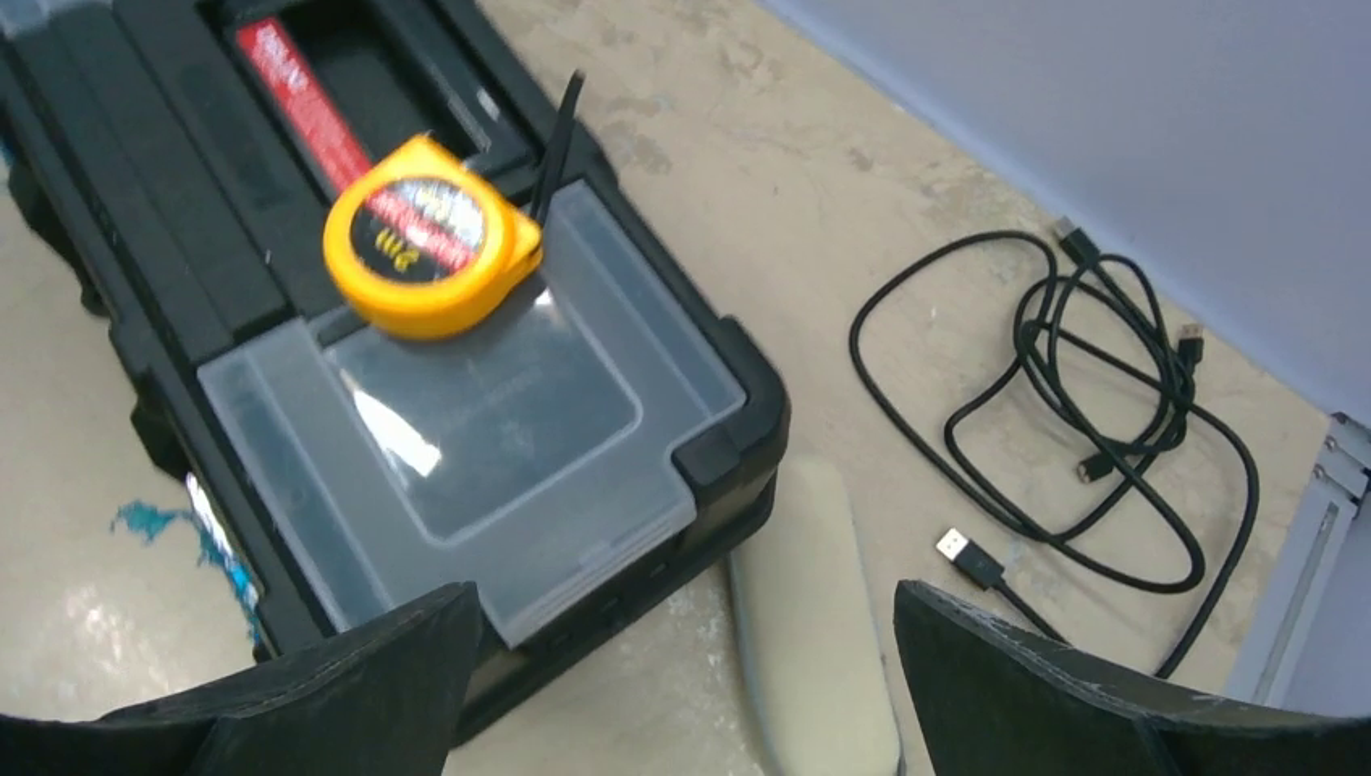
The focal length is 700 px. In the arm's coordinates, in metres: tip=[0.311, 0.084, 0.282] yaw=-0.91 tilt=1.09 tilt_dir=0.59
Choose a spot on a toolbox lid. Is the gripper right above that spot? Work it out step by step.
Toolbox lid: pixel (501, 413)
Going straight down, the gripper lands at: (637, 612)
Gap right in the image ≈ -0.050 m
Gap up in the image ≈ 0.056 m
Image right, in the arm's axes = (cos(yaw), sin(yaw)) = (cos(-0.91), sin(-0.91)) = (0.614, -0.790)
Image up, in the arm's axes = (-sin(yaw), cos(yaw)) = (0.790, 0.614)
Move = gap right × image right + gap up × image up = -0.050 × (0.614, -0.790) + 0.056 × (0.790, 0.614) = (0.014, 0.074) m
Target = tip + move = (0.311, 0.084) + (0.014, 0.074) = (0.325, 0.158) m
Length of the move = √(0.014² + 0.074²) = 0.075 m
Lined up (within 0.02 m)? 0.075 ≥ 0.02, so no
